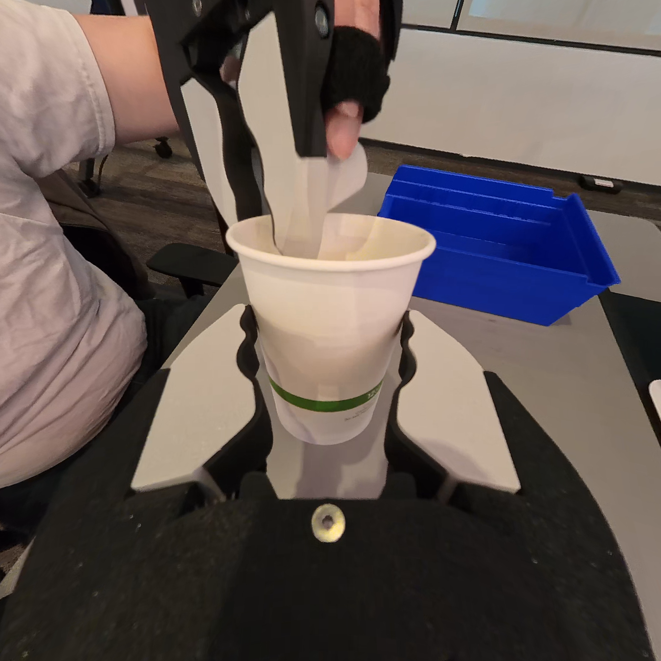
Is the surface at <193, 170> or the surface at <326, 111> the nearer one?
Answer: the surface at <326, 111>
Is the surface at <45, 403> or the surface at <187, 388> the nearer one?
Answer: the surface at <187, 388>
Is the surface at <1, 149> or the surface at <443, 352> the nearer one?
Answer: the surface at <443, 352>
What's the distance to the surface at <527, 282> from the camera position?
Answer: about 13.6 inches
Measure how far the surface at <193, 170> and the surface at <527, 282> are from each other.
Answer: about 99.5 inches
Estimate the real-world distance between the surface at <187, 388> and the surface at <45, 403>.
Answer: about 15.8 inches
